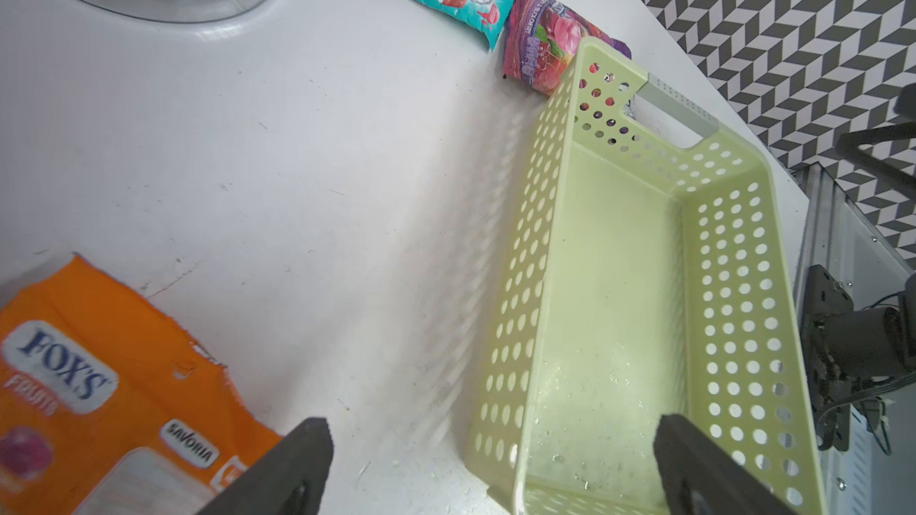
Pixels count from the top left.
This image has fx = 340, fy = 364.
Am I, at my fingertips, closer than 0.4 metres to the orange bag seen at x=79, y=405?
yes
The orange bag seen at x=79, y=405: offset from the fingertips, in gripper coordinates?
left 0.153 metres, down 0.028 metres and forward 0.027 metres
